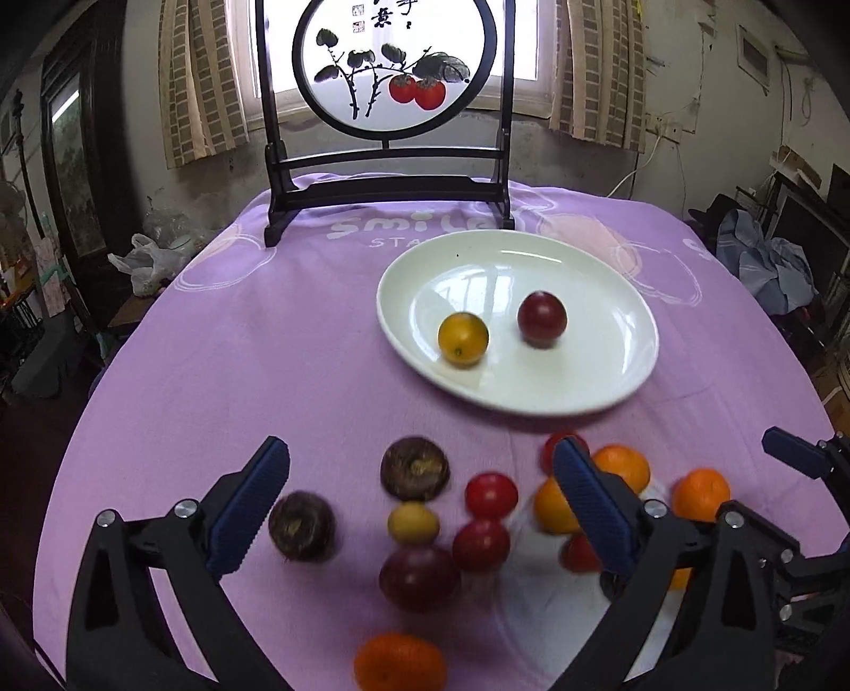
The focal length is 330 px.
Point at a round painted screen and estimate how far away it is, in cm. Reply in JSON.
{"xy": [391, 69], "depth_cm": 31.4}
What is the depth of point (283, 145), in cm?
41.1
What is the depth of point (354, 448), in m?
0.207
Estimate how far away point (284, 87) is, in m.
0.772
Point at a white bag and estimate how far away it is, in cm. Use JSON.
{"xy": [146, 261], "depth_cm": 77.1}
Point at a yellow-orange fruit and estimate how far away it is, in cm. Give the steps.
Position in the image: (462, 339)
Edge pixels: (437, 340), (489, 340)
Apparent span = 489 - 437 = 52 px
Actual span ~ 3.8 cm
Depth = focal length * actual span / apparent span = 330 * 3.8 / 52 = 24.1 cm
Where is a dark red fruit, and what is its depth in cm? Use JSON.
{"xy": [542, 319], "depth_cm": 24.3}
